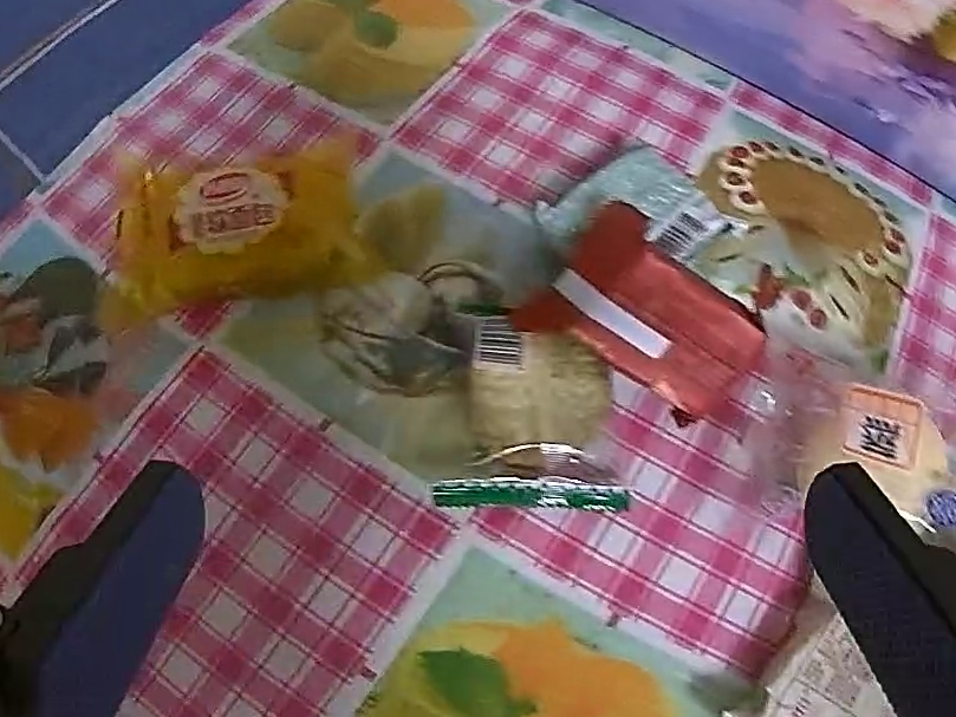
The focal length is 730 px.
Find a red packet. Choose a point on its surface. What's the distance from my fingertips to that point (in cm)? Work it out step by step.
Where the fingertips would meet: pixel (498, 451), depth ≈ 13.1 cm
Red packet: pixel (636, 306), depth ≈ 23.6 cm
Forward = object depth − fingertip depth = 23.6 − 13.1 = 10.5 cm
Right of the fingertips ≈ 4.5 cm
Down from the fingertips ≈ -2.0 cm
Straight-line distance = √(forward² + right² + down²) = √(10.5² + 4.5² + (-2.0)²) = 11.6 cm
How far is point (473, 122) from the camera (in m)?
0.33
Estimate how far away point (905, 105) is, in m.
0.32
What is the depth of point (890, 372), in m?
0.27
